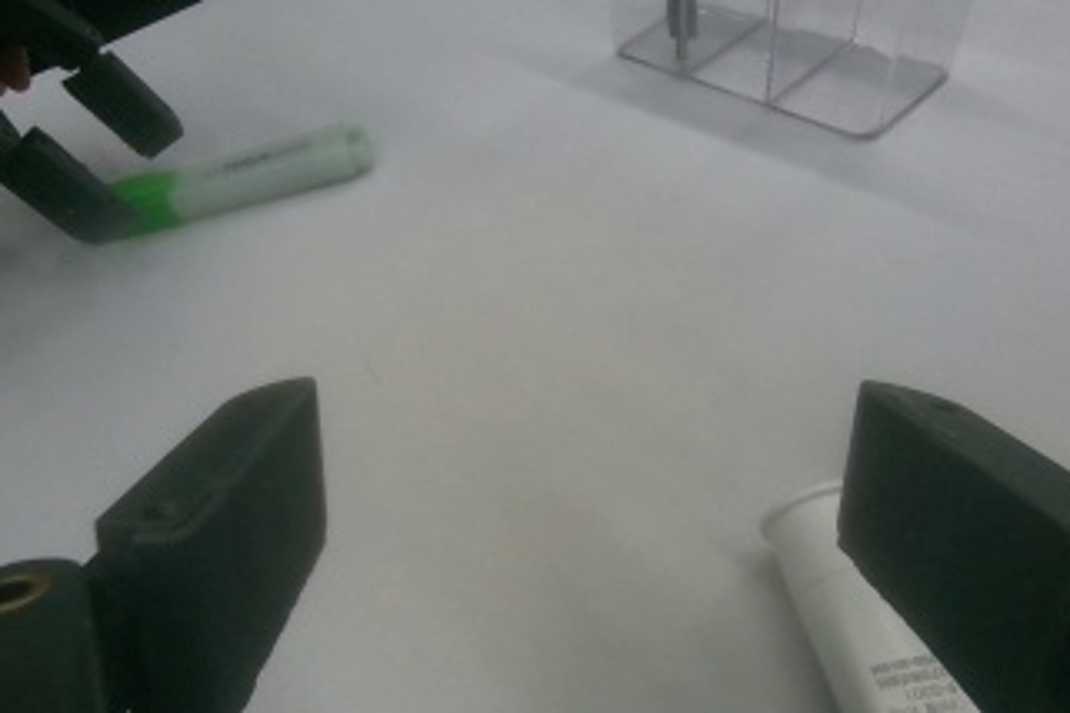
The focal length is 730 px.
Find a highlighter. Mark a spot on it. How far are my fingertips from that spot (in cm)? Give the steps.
Where the fingertips would meet: at (572, 412), depth ≈ 11.2 cm
Highlighter: at (288, 168), depth ≈ 29.1 cm
Ahead = object depth - fingertip depth = 29.1 - 11.2 = 17.9 cm
Right of the fingertips ≈ -10.0 cm
Down from the fingertips ≈ -8.8 cm
Distance = sqrt(ahead^2 + right^2 + down^2) = sqrt(17.9^2 + (-10.0)^2 + (-8.8)^2) = 22.3 cm
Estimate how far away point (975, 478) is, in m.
0.074
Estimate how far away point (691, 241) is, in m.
0.242
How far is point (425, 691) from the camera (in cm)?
16.3
